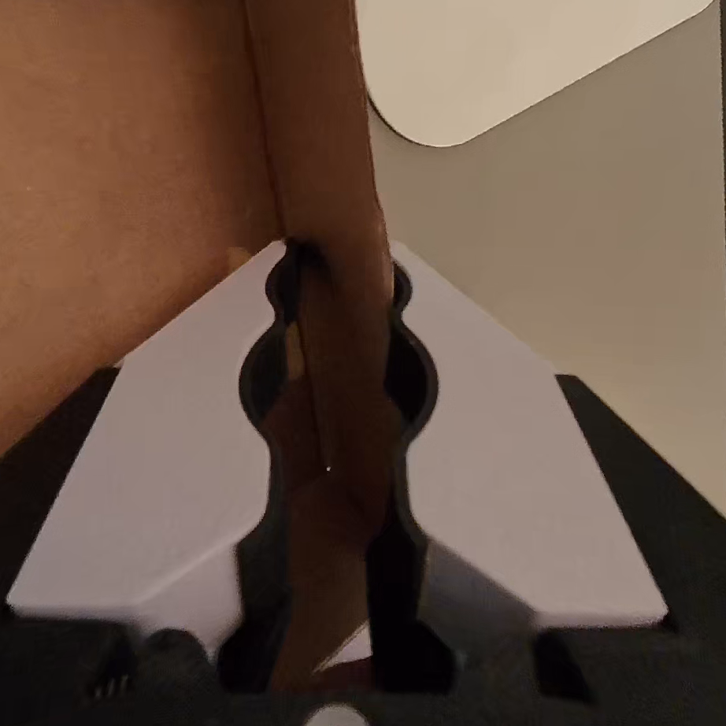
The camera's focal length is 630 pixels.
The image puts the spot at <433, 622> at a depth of 7.6cm.
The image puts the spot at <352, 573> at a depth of 15.5cm.
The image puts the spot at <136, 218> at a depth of 12.4cm.
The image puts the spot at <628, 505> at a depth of 7.8cm.
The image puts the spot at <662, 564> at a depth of 7.2cm.
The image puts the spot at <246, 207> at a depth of 13.8cm.
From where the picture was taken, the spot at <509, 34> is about 19.4cm away.
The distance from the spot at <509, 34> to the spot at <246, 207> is 11.4cm.
